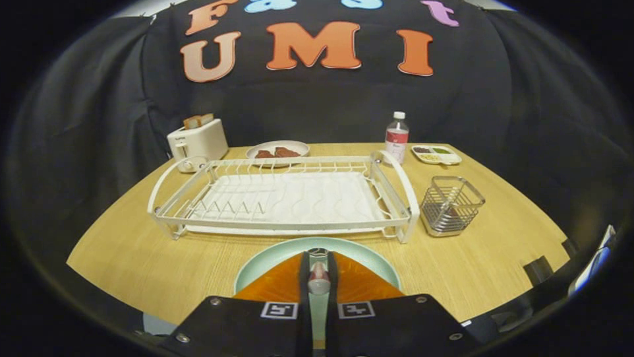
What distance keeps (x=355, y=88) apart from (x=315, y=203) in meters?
0.570

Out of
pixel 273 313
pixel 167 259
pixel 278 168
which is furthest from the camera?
pixel 278 168

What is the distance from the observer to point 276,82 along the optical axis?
0.746 m

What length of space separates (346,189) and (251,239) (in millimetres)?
239

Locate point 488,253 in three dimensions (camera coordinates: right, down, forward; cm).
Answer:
(29.7, 14.7, 26.1)

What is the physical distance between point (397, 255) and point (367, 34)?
0.825 metres

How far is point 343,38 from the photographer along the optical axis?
638mm

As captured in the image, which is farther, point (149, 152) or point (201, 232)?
point (149, 152)

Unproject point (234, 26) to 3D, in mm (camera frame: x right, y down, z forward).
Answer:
(-325, -700, 605)

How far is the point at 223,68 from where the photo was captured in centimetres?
71.0

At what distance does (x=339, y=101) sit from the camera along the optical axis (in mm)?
776

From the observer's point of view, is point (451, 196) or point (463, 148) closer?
point (451, 196)

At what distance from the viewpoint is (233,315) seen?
59mm

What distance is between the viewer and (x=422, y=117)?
779 mm

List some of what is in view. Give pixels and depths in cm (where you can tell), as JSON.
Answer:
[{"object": "wire basket", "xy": [451, 205]}, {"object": "metal spoon", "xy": [317, 276]}, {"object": "small divided dish", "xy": [437, 154], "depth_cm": 63.0}, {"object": "pale green plate", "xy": [273, 256], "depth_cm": 27.3}, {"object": "white toaster", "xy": [199, 140], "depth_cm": 53.9}, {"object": "white dish rack", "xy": [287, 199], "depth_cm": 44.5}]

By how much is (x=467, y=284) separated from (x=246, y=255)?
34.4 centimetres

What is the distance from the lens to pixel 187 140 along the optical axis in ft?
1.736

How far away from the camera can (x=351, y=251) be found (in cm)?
28.5
